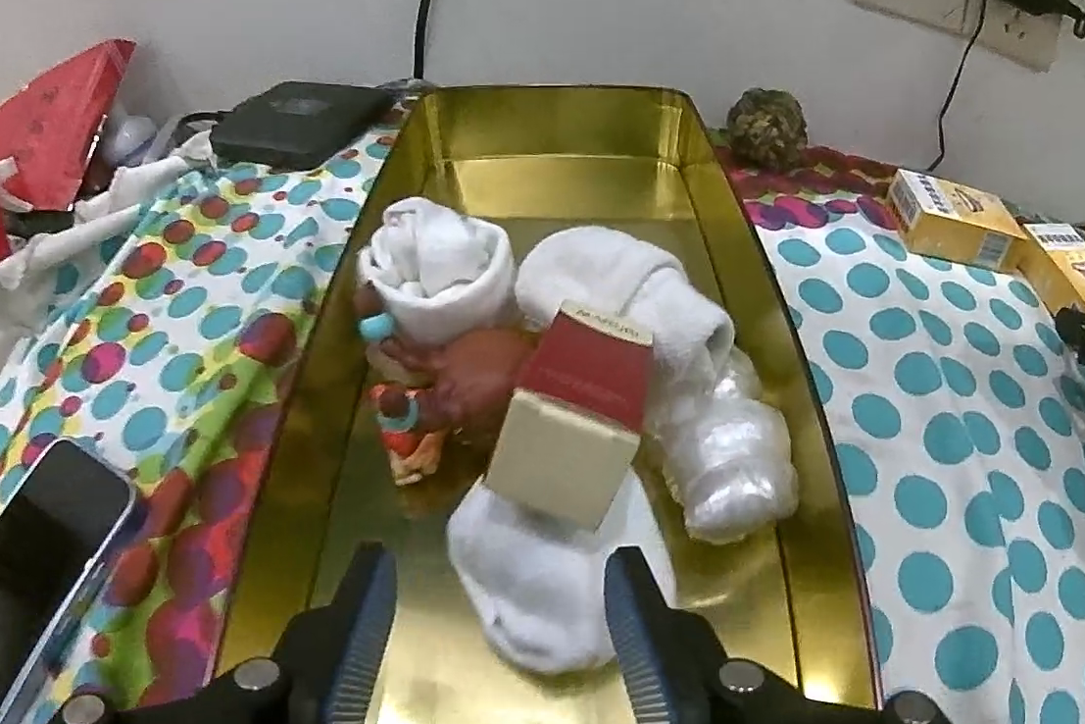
Q1. For this photo, is the phone at pixel [15, 603] or the gold tin tray closer to the camera?
A1. the phone

Q2. How far should the jaws open to grab the red-and-cream box?
A2. 2.7 centimeters

Q3. distance the phone at pixel [15, 603] and the gold tin tray at pixel [537, 161]
A3. 35.1 centimeters

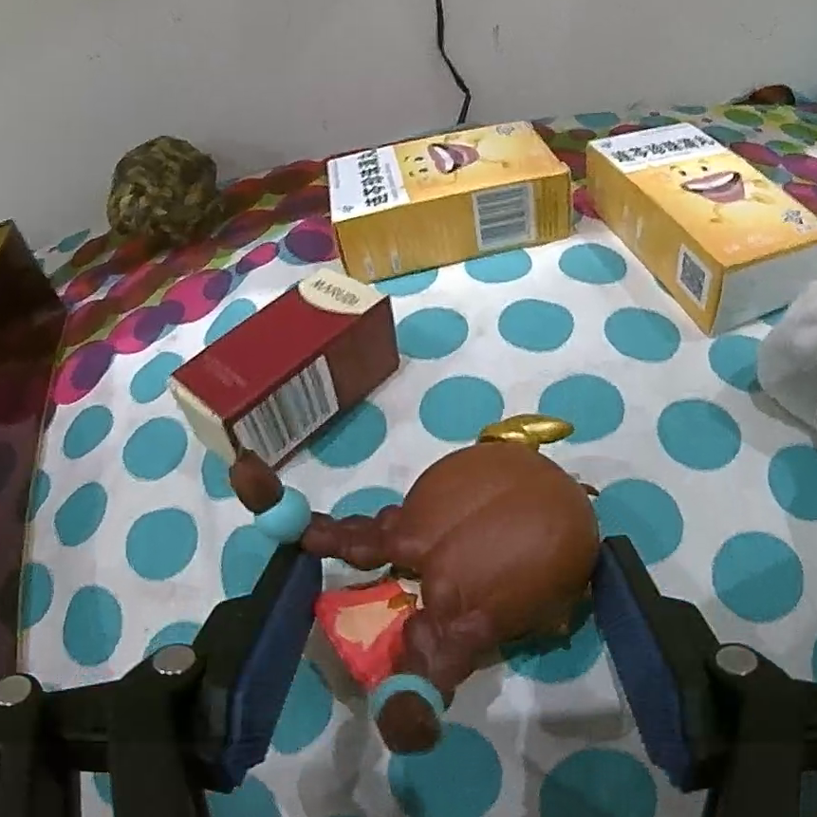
Q4. For this photo, is the red box at pixel [303, 361] or the gold box at pixel [466, 194] closer to the camera?
A4. the red box

Q5. distance the gold box at pixel [466, 194] and the brown figurine at pixel [498, 536]
A5. 12.8 centimeters

